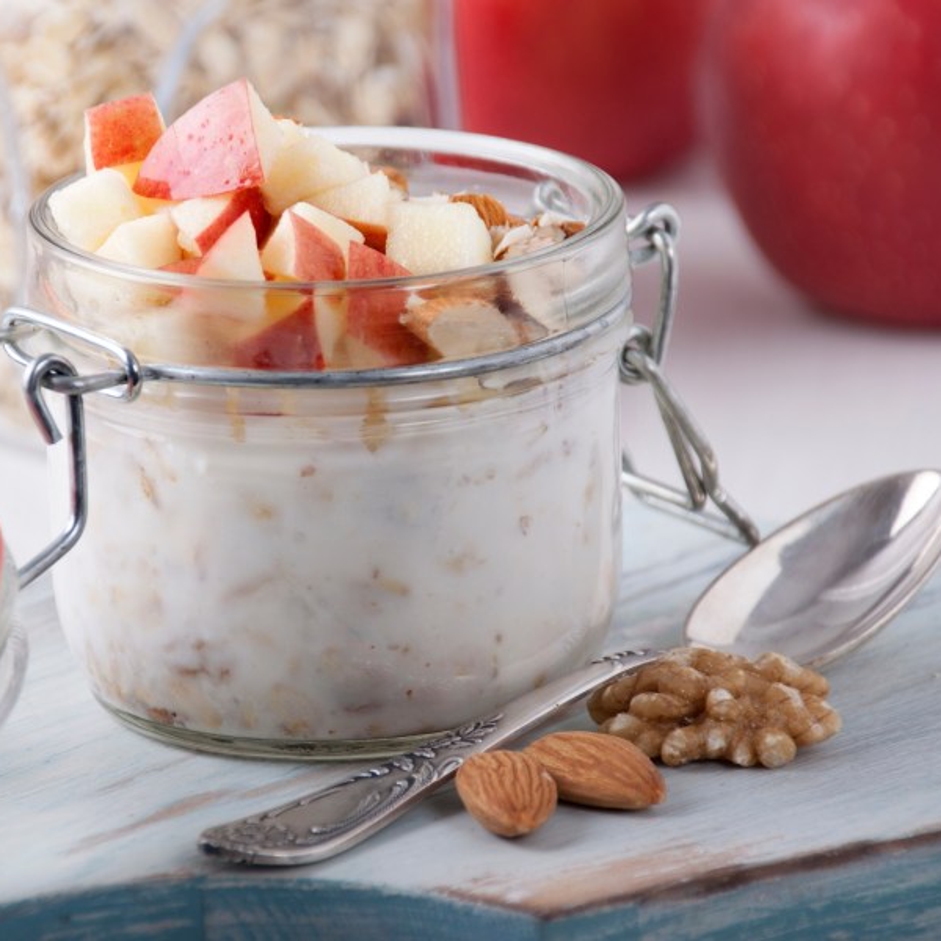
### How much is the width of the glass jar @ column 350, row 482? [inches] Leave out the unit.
3.6

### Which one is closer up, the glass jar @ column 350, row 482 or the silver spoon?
glass jar

